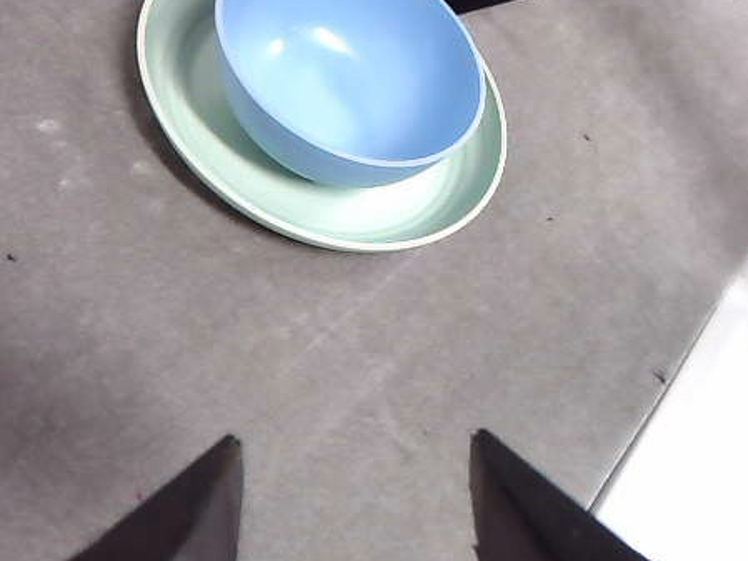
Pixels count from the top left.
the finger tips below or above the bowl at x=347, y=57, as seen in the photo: below
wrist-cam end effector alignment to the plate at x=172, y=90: 90 mm to the left / 27 mm up
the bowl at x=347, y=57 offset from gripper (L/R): 8 mm to the left
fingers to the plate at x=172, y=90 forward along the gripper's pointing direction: 264 mm
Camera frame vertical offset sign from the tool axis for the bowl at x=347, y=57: up
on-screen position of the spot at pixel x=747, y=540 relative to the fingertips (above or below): below
